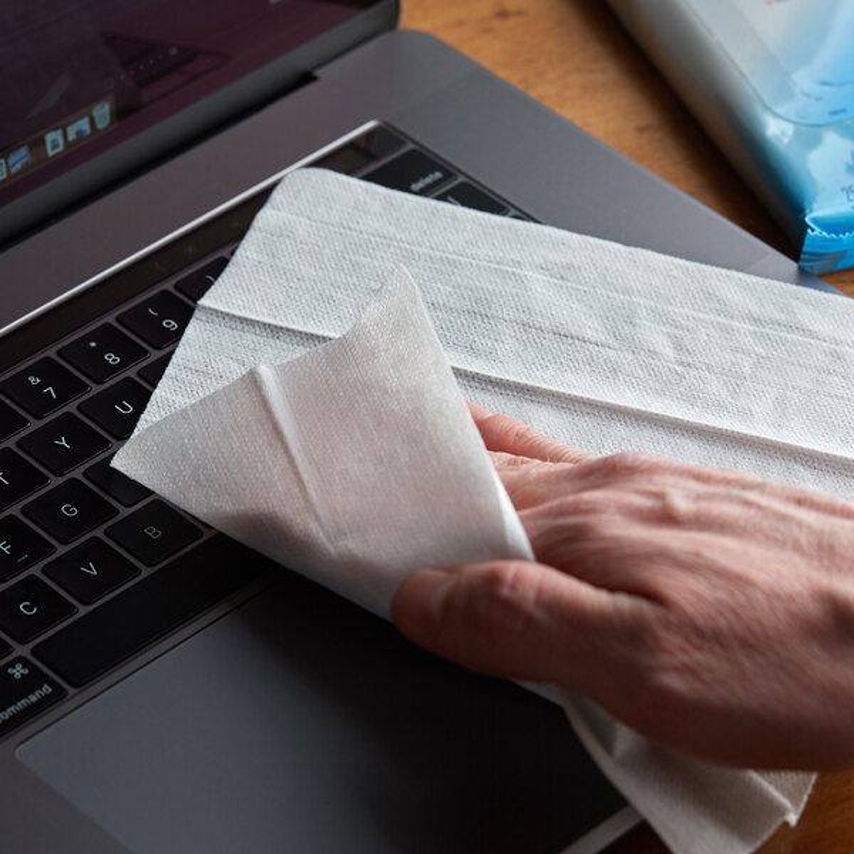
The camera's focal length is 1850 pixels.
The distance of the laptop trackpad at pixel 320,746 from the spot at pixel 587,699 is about 4.9 centimeters.
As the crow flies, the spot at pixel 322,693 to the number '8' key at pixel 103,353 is 9.5 centimeters.
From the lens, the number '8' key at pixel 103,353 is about 38.9 centimeters away.
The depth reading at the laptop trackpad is 33.2 centimeters.
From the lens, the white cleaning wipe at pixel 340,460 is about 33.7 centimeters away.
